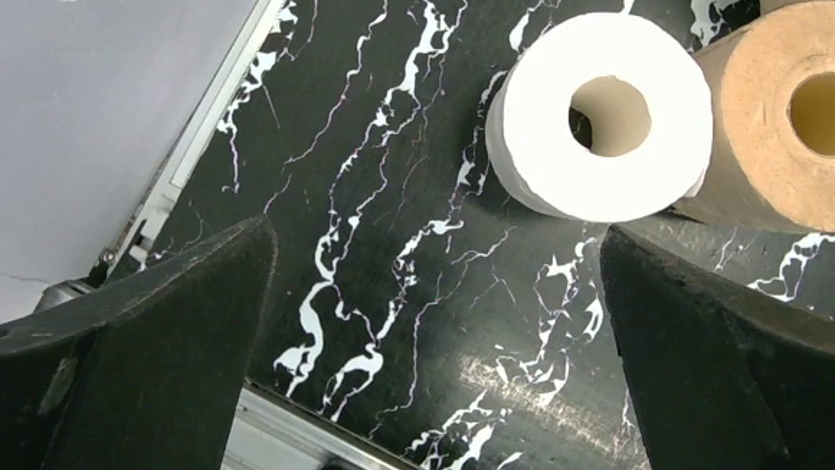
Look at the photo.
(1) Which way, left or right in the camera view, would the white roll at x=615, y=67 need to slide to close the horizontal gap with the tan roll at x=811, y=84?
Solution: Right
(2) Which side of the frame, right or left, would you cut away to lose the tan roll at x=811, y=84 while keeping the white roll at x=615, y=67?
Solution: Right
